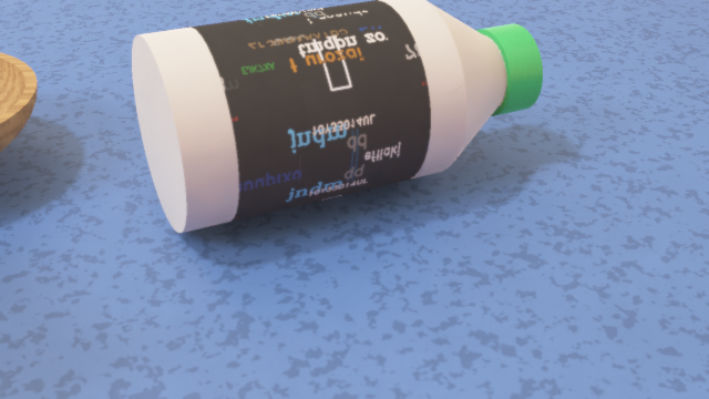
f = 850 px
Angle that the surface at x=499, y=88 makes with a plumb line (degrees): 4
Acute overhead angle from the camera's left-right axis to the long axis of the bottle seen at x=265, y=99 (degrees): 25
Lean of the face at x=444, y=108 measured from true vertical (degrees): 10
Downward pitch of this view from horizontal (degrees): 31
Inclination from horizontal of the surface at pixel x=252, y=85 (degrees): 48
